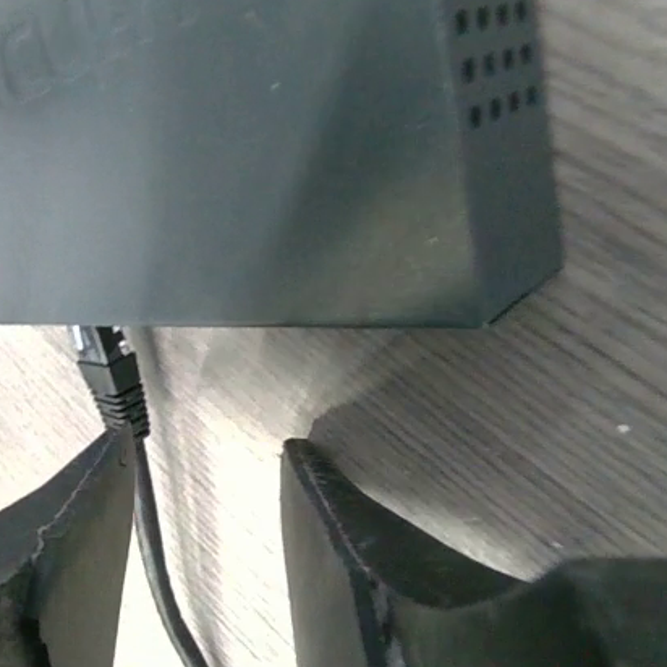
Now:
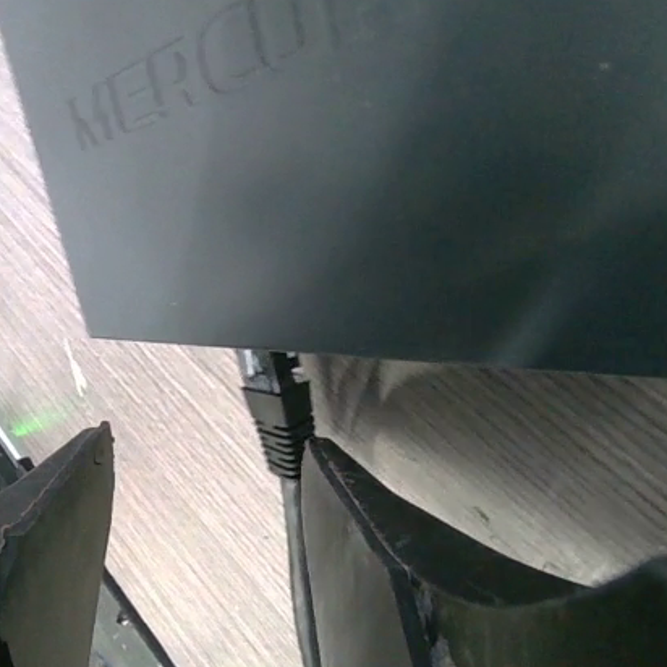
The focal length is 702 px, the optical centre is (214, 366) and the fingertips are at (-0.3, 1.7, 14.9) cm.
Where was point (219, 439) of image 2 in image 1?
[75, 413]
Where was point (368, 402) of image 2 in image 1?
[189, 369]
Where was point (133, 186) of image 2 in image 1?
out of view
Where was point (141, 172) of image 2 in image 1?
out of view
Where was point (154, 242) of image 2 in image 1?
out of view
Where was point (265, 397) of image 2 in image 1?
[96, 368]
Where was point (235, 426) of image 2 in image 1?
[86, 399]
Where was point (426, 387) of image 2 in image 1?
[229, 352]
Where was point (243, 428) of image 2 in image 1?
[88, 400]
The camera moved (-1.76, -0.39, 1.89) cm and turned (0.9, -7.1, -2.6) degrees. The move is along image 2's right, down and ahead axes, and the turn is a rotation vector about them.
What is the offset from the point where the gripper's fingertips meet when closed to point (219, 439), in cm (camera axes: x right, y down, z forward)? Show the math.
Match in image 1: (75, 413)
Lens distortion: small
Without the rotation = (75, 413) rotated by (-0.9, 7.1, 2.6) degrees = (161, 419)
Parallax in x = 161 − 219 = -58 px
Pixels from centre = 161 − 214 = -53 px
Depth = (focal length × move right − pixels from centre × move ahead) ÷ parallax = (702 × (-1.76) − (-53) × 1.89) ÷ (-58) = (-1235.52 − (-100.17)) ÷ (-58) = -1135.35 ÷ (-58) = 19.6 cm
Right of the camera = (x − centre x) × depth ÷ focal length = (219 − 214) × 19.6 ÷ 702 = 0.1 cm
Down from the camera = (y − centre y) × depth ÷ focal length = (439 − 366) × 19.6 ÷ 702 = 2.0 cm
Offset = (right, down, depth) − fingertips = (0.1, 2.0, 19.6) − (-0.3, 1.7, 14.9) = (0.4, 0.3, 4.7) cm
Between the fingers? no
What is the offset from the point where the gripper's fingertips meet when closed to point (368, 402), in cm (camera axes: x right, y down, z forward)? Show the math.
Match in image 1: (189, 369)
Lens distortion: small
Without the rotation = (189, 369) rotated by (-0.9, 7.1, 2.6) degrees = (276, 381)
Parallax in x = 276 − 368 = -92 px
Pixels from centre = 276 − 214 = 62 px
Depth = (focal length × move right − pixels from centre × move ahead) ÷ parallax = (702 × (-1.76) − 62 × 1.89) ÷ (-92) = (-1235.52 − 117.18) ÷ (-92) = -1352.7 ÷ (-92) = 14.7 cm
Right of the camera = (x − centre x) × depth ÷ focal length = (368 − 214) × 14.7 ÷ 702 = 3.2 cm
Down from the camera = (y − centre y) × depth ÷ focal length = (402 − 366) × 14.7 ÷ 702 = 0.8 cm
Offset = (right, down, depth) − fingertips = (3.2, 0.8, 14.7) − (-0.3, 1.7, 14.9) = (3.5, -0.9, -0.2) cm
Between the fingers? maybe
